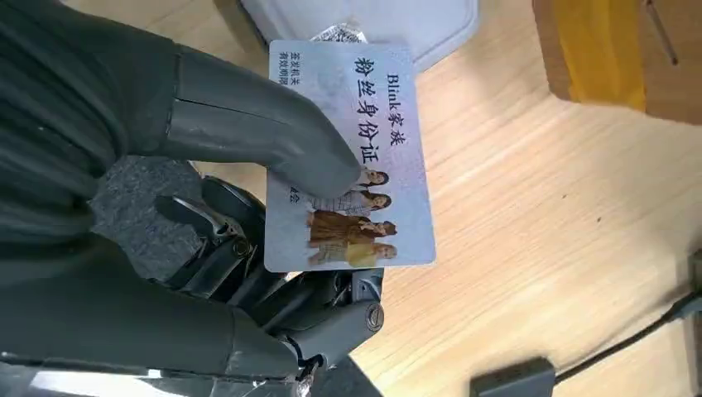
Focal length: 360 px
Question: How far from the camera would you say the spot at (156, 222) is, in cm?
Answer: The depth is 102.1 centimeters.

